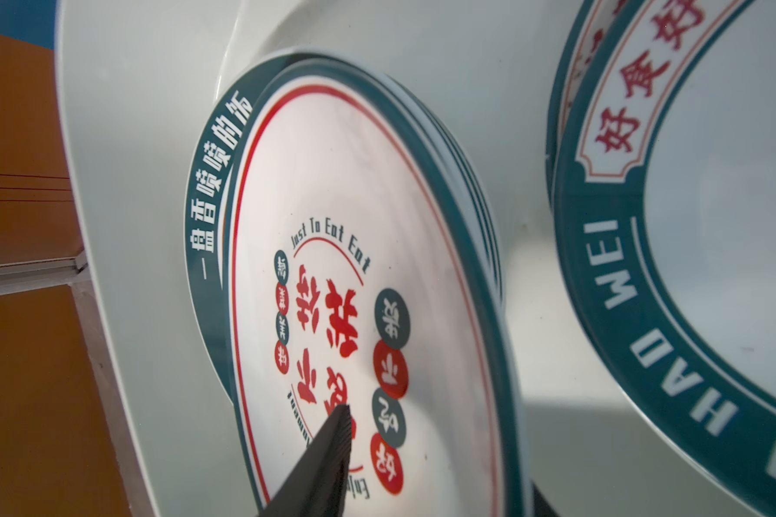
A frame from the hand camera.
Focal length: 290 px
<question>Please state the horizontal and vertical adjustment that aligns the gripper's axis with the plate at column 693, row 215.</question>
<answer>Right by 94 millimetres / up by 55 millimetres.</answer>
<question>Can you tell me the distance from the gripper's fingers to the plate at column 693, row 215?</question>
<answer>112 millimetres.</answer>
